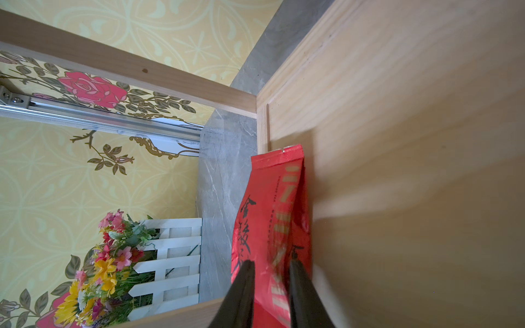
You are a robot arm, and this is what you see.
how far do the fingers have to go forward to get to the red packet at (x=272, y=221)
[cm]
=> 2.1 cm from the fingertips.
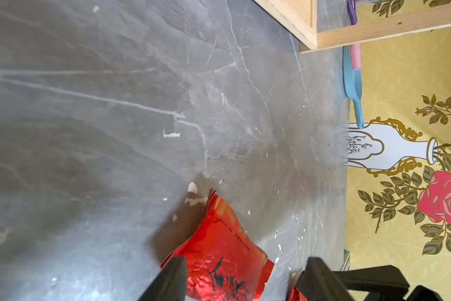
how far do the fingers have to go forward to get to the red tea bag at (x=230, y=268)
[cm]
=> 3.9 cm from the fingertips.
